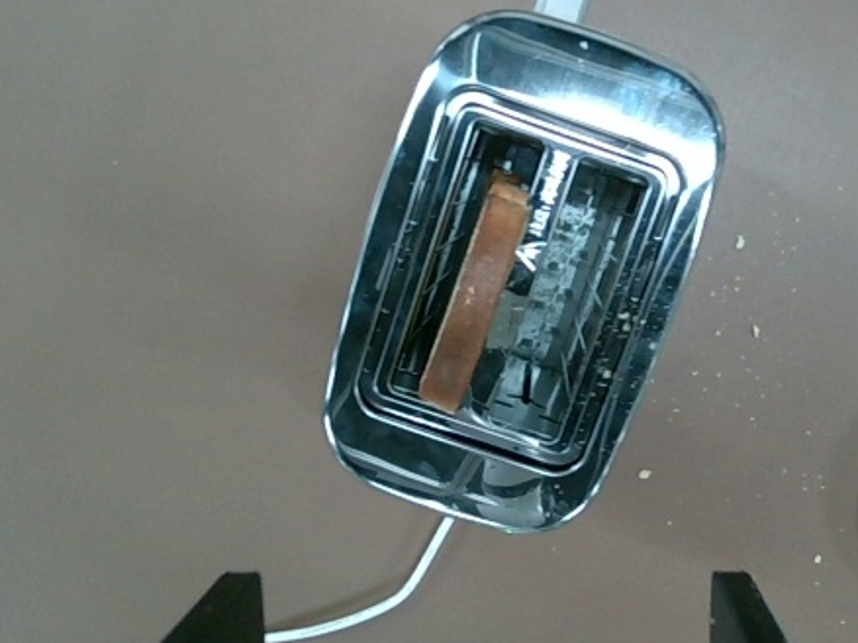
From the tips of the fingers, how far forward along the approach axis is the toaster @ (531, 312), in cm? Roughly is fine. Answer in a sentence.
In the pointing direction, the distance still to close between the jaws and the toaster @ (531, 312) is 22 cm.
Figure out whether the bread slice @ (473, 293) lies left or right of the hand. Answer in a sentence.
Relative to the end effector, the bread slice @ (473, 293) falls on the left.
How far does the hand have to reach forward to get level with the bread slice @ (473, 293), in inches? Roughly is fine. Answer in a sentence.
The fingertips would draw level with the bread slice @ (473, 293) after a forward move of 6 in.
